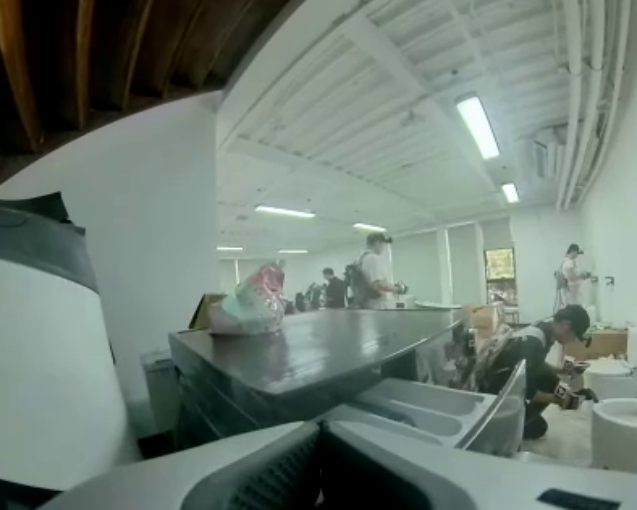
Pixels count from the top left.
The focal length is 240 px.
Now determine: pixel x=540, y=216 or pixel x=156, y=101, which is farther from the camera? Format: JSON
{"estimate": "pixel x=540, y=216"}

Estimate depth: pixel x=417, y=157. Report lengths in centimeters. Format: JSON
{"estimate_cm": 285}

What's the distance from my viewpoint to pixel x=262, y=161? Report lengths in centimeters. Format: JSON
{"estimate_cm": 274}

